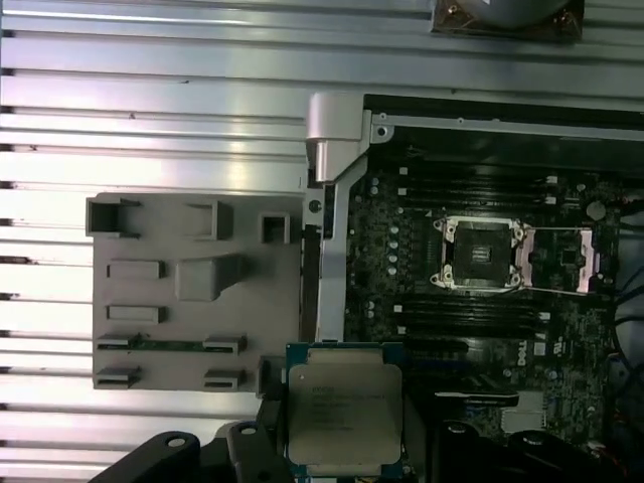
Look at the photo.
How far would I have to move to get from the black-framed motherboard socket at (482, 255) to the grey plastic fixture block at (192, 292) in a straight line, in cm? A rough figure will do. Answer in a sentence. I'd say 29 centimeters.
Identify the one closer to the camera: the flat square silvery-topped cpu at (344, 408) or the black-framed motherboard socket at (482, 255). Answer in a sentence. It's the flat square silvery-topped cpu.
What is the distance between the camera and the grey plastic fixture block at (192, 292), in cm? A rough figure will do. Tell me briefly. About 28 centimeters from the camera.
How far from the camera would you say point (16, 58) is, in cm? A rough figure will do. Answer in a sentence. The camera is 42 centimeters from point (16, 58).
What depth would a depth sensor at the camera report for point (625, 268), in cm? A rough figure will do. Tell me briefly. Approximately 42 centimeters.
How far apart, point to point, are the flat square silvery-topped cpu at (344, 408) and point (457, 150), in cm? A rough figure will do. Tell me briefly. Looks like 27 centimeters.
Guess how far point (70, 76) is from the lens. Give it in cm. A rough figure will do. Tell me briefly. Around 42 centimeters.
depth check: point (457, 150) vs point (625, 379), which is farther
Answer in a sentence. That would be point (625, 379).
